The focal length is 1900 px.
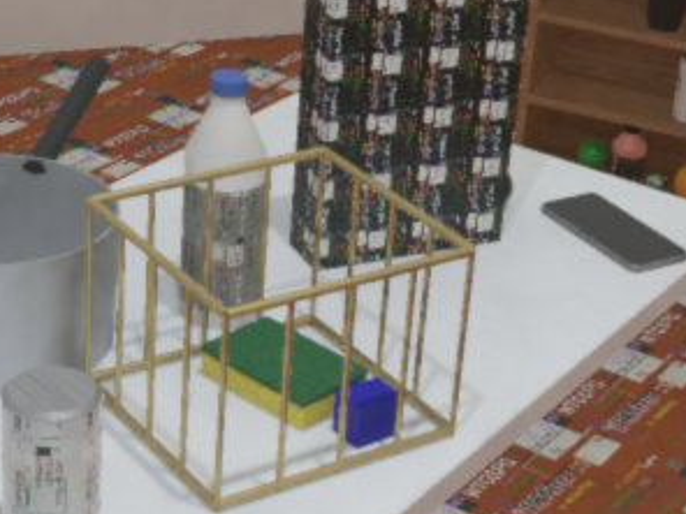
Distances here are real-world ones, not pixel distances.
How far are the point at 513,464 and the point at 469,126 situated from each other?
1227 mm

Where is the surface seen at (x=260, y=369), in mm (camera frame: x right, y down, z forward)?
(-64, 87, 1470)

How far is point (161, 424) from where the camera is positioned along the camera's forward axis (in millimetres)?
1441

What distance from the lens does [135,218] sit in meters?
1.747

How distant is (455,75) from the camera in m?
1.652

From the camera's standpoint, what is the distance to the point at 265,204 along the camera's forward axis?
59.40 inches

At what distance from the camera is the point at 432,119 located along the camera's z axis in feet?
5.453

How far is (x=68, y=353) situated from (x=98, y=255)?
80 millimetres

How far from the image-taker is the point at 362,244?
1689mm

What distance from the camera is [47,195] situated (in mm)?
1587

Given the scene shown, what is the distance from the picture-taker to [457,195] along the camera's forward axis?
5.620ft

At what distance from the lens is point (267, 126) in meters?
1.958

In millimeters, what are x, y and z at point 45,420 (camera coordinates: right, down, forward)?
(-191, 105, 1218)

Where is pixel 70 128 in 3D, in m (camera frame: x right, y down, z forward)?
(-0.233, -0.110, 1.627)
